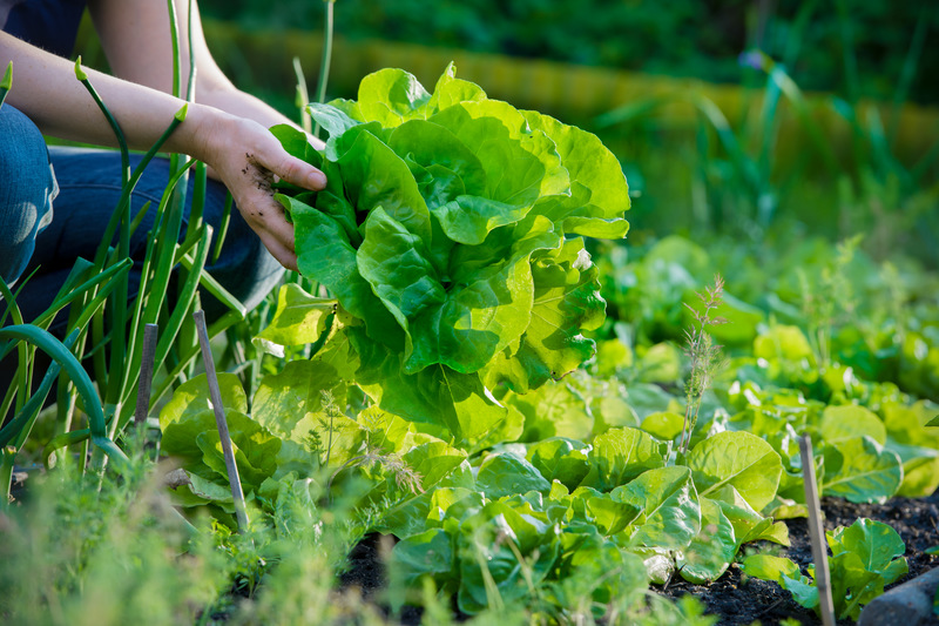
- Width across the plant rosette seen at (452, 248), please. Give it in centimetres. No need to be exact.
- I'd estimate 33 centimetres.
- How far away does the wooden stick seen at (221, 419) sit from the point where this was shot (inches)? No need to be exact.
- Approximately 40 inches.
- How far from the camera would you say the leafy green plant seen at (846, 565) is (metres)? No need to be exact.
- Maybe 1.09 metres.
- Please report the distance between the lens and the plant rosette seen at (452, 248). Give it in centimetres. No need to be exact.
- The depth is 108 centimetres.
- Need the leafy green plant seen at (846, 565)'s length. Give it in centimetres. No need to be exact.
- That's around 14 centimetres.
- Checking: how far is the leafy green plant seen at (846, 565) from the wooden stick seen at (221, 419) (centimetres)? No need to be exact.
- Around 56 centimetres.
